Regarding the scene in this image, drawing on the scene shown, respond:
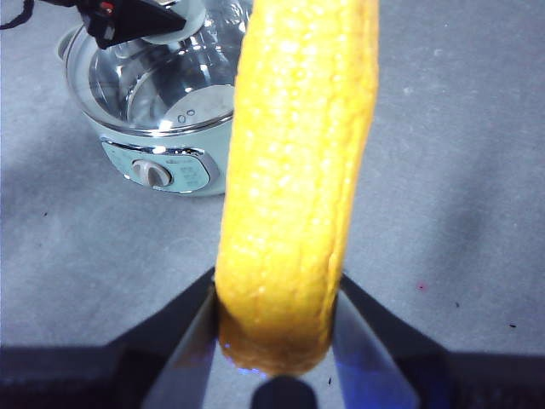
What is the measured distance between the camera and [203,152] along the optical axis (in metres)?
0.357

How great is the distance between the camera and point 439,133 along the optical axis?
480mm

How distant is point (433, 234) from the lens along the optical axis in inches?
16.60

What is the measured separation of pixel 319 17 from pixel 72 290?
44.0cm

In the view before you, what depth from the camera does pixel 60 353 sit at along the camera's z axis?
57 mm

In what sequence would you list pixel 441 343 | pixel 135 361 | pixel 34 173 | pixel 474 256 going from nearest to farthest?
pixel 135 361, pixel 441 343, pixel 474 256, pixel 34 173

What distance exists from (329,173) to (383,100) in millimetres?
452

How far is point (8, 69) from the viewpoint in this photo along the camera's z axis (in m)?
0.607

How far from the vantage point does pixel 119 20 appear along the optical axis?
13.42 inches

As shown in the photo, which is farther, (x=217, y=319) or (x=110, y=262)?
(x=110, y=262)

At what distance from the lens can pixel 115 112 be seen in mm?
425

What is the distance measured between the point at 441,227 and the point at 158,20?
1.157 ft

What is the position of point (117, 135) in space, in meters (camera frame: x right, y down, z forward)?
(-0.152, -0.064, 0.360)

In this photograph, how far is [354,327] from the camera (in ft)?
0.320

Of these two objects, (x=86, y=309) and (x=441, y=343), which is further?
(x=86, y=309)

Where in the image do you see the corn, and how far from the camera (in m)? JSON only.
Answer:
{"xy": [294, 179], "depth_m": 0.096}

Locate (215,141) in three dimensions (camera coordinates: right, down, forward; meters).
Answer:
(-0.058, -0.056, 0.351)

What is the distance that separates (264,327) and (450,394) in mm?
56
